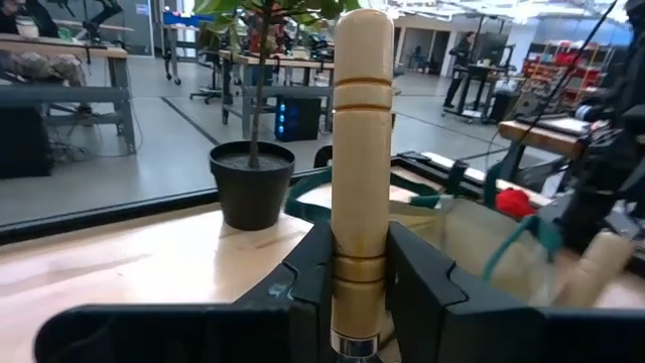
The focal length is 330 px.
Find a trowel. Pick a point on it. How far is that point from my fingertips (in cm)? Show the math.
Where the fingertips would meet: at (354, 241), depth: about 11.0 cm
Trowel: at (362, 151), depth: about 9.2 cm
Ahead = object depth - fingertip depth = 9.2 - 11.0 = -1.8 cm
Right of the fingertips: about 0.1 cm
Down from the fingertips: about -2.8 cm
Distance = sqrt(ahead^2 + right^2 + down^2) = sqrt((-1.8)^2 + 0.1^2 + (-2.8)^2) = 3.3 cm
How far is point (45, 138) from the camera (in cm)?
222.3
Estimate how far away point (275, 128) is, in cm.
368.3
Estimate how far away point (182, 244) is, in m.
0.420
